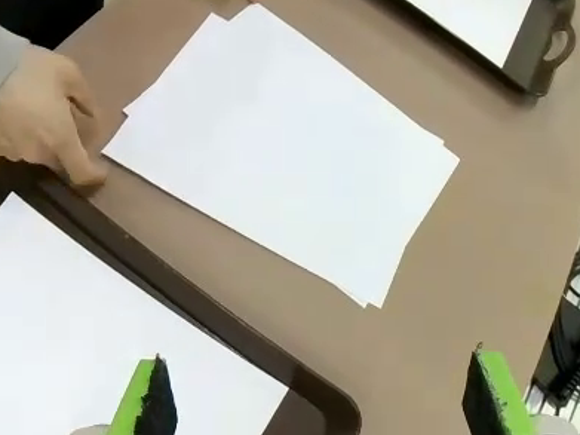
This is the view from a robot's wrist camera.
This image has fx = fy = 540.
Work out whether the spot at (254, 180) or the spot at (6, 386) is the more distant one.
The spot at (254, 180).
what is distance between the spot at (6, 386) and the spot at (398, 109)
18.8 in.
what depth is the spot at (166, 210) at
18.6 in.
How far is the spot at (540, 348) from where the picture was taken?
20.4 in.
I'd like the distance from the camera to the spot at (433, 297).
20.0 in.
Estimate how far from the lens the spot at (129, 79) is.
19.9 in.
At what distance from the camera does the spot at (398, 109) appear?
22.7 in.
